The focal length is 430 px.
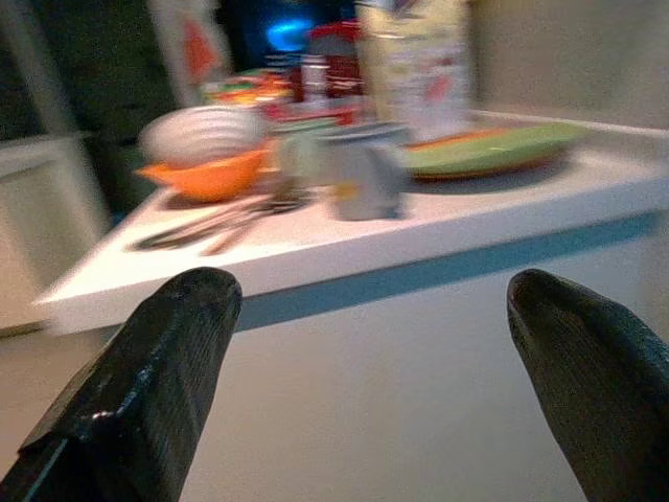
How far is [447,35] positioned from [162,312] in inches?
26.31

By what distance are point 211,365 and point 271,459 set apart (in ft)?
1.415

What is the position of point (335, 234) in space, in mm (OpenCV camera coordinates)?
(-3, -15, 372)

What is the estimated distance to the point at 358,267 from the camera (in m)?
0.372

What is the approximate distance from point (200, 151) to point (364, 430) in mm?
374

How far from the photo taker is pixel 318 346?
1.355ft

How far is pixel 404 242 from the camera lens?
0.369 metres

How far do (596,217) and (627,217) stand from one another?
1.64 inches

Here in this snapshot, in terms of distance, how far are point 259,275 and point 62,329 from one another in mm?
169

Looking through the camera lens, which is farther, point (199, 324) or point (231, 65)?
point (231, 65)

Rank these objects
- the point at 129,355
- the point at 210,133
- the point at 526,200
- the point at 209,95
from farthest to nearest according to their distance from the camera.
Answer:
the point at 209,95, the point at 210,133, the point at 526,200, the point at 129,355

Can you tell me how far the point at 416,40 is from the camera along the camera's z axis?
618 mm

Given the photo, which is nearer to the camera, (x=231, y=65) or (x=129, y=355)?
(x=129, y=355)

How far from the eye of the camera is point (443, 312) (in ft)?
1.376

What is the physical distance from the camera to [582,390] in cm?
7.3

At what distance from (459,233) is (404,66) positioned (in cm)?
36.5

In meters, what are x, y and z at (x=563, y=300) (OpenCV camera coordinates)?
(0.043, 0.009, 0.081)

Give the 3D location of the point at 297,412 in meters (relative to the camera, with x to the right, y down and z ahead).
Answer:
(-0.042, 0.166, 0.442)

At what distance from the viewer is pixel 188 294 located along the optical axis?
82 mm

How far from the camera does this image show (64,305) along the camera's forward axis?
13.51 inches

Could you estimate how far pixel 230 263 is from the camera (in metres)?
0.352

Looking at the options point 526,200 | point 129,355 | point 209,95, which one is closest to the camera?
point 129,355

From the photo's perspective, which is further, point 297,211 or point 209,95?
point 209,95
